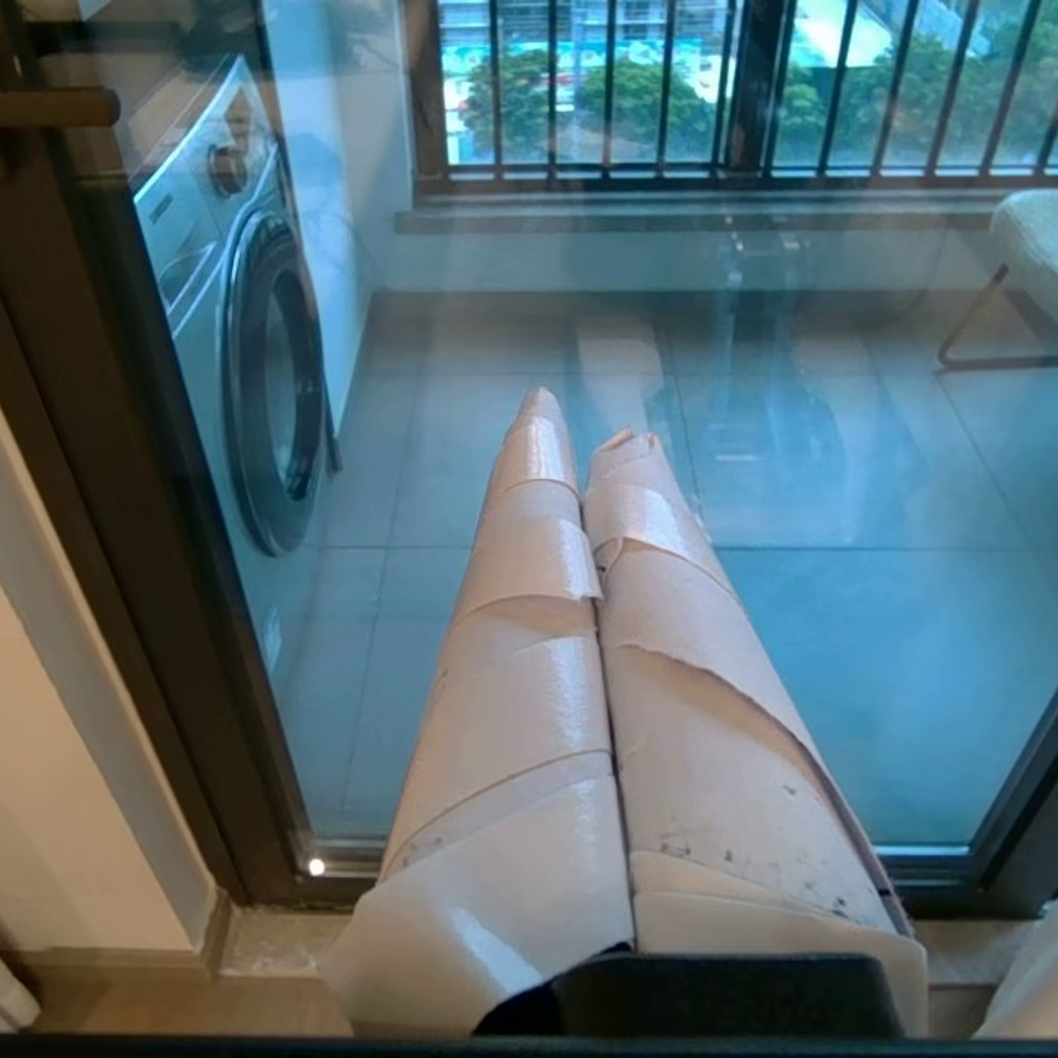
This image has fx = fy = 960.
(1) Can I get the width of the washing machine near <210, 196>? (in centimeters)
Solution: 11.1 centimeters.
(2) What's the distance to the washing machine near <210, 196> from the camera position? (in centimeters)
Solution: 65.6 centimeters.
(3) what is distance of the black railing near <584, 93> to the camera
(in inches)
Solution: 23.8 inches.
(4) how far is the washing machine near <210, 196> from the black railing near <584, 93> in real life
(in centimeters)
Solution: 26.3 centimeters.
